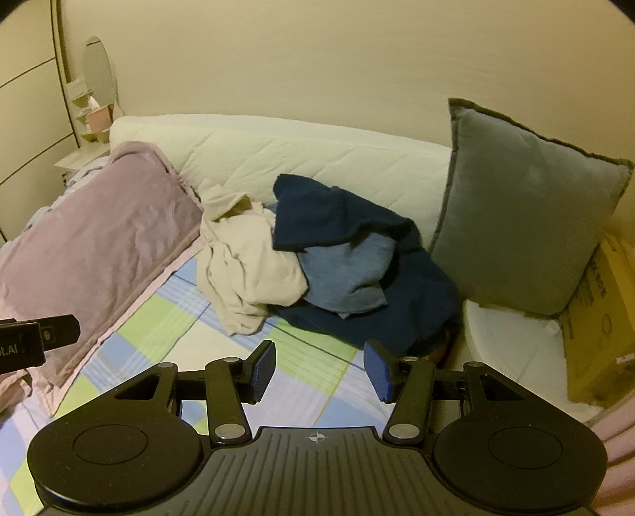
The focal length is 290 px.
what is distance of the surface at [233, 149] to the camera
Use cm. That's 72.9 cm.
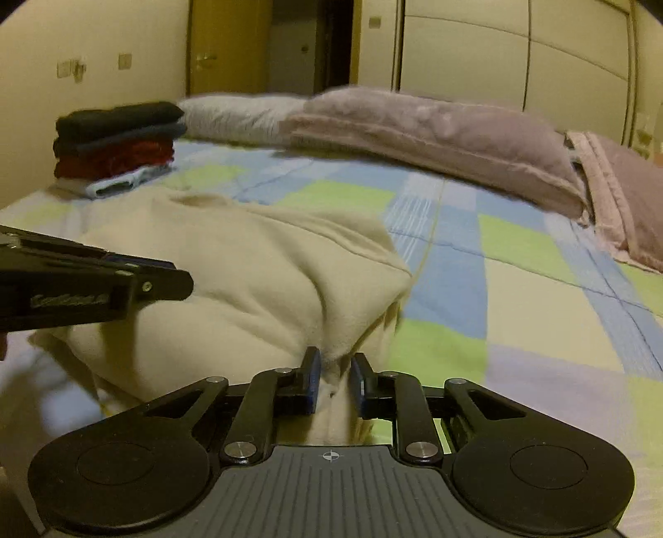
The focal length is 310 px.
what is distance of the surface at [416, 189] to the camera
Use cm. That's 52.2 cm.
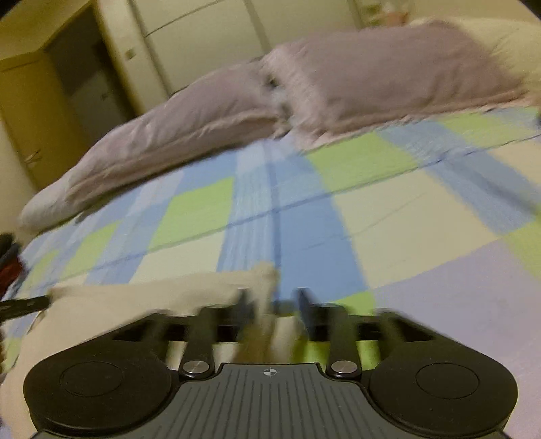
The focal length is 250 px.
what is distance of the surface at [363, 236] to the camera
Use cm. That's 22.7 cm.
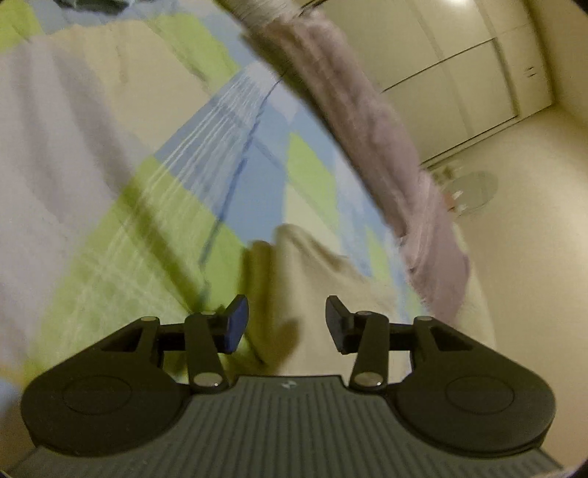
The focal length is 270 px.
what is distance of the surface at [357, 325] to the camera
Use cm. That's 10.1 cm.
